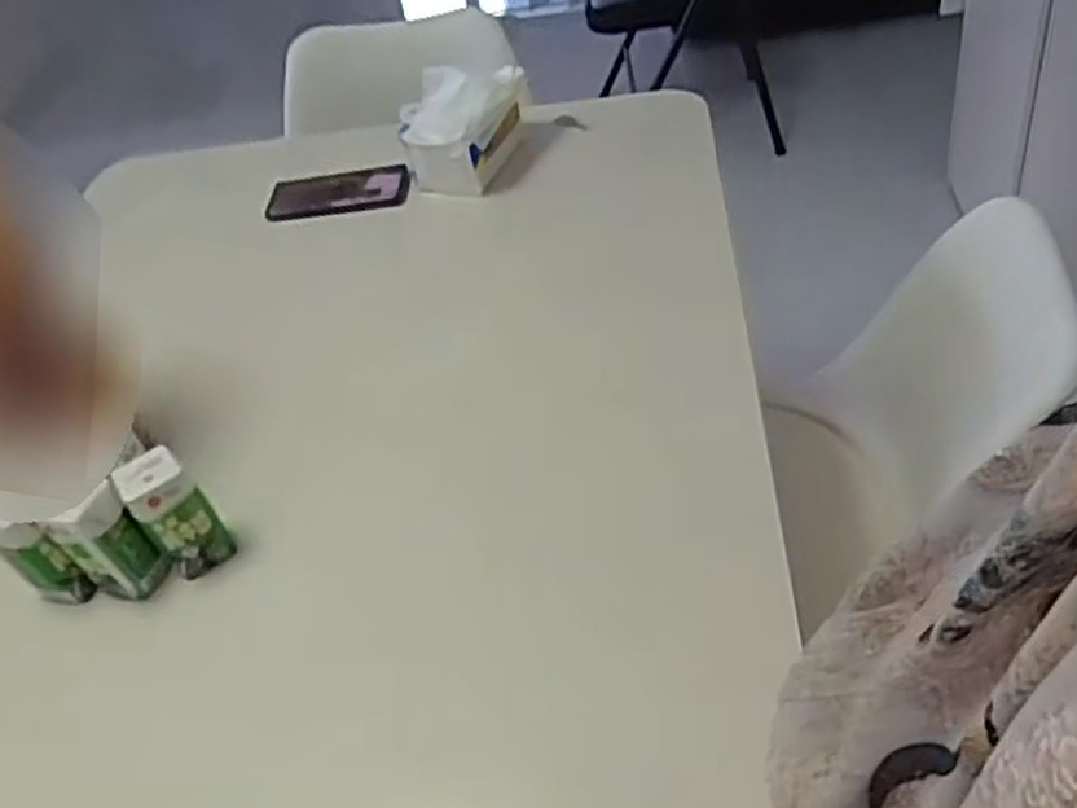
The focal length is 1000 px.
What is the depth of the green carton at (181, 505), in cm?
80.3
